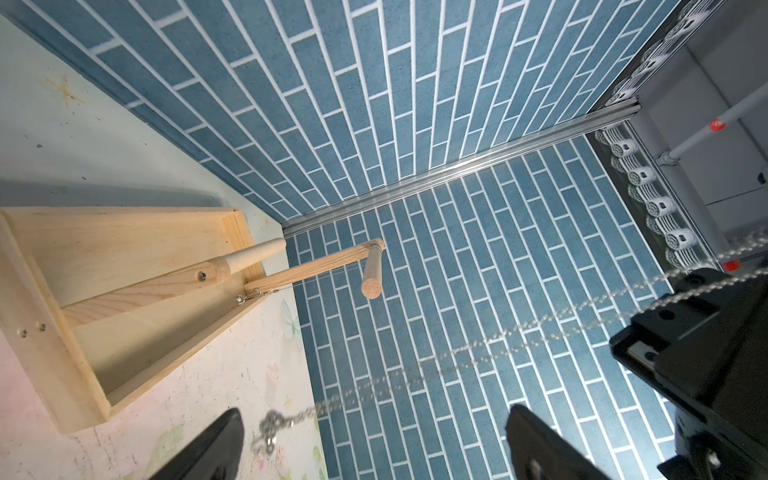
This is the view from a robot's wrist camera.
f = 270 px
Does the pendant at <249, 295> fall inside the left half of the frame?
yes

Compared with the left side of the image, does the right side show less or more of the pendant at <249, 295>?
less

